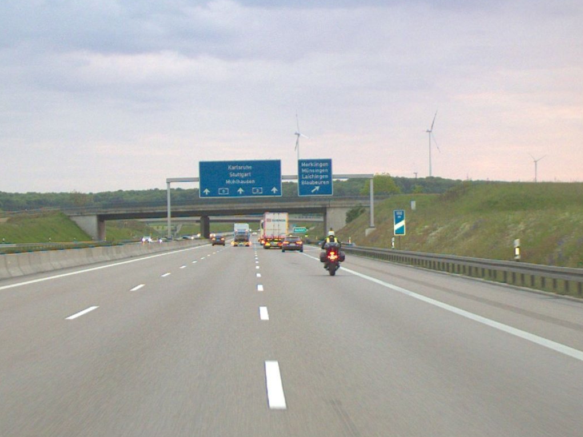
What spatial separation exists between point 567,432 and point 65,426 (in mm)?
3923

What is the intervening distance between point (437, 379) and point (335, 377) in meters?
1.08

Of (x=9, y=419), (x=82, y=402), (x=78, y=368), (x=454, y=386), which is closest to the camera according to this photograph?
(x=9, y=419)

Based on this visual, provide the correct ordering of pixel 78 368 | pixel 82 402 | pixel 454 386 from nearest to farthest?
pixel 82 402 → pixel 454 386 → pixel 78 368

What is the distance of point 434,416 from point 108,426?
284cm

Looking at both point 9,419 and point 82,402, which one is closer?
point 9,419

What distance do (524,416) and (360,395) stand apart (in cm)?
239

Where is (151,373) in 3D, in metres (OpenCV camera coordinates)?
(-1.50, 1.65, 20.92)

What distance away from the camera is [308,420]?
16013 millimetres

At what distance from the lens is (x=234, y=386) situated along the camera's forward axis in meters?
19.2

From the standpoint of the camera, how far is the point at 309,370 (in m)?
21.8

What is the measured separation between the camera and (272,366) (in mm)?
22195

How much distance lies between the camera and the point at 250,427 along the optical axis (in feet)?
50.7

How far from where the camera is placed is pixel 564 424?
627 inches

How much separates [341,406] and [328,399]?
69cm

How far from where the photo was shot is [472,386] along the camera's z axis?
772 inches

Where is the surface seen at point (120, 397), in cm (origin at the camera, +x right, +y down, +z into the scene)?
(-158, 164, 1805)

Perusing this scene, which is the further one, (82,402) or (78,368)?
(78,368)

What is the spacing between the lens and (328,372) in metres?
21.2

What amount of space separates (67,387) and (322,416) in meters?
3.58

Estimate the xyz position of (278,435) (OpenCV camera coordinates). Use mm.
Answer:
(-103, 1634, 14824)

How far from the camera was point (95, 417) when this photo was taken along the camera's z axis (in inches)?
633
